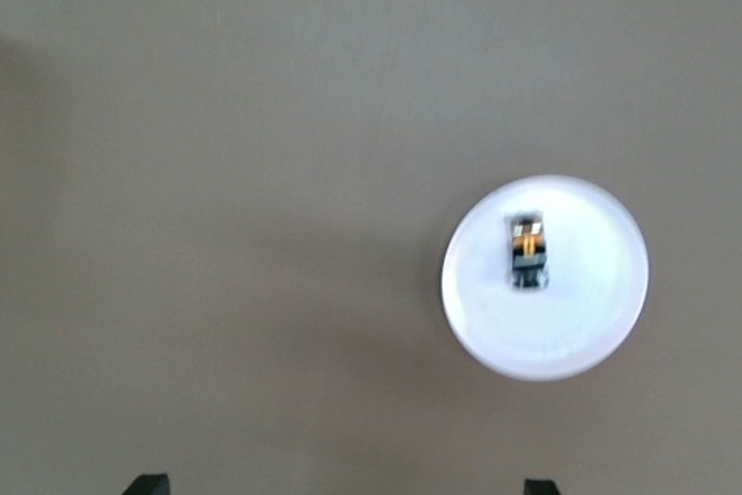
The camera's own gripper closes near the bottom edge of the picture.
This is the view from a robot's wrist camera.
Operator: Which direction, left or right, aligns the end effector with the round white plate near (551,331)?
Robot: right
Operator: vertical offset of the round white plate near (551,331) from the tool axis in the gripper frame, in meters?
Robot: down 0.040
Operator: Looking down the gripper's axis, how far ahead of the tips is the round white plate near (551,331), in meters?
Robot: 0.401
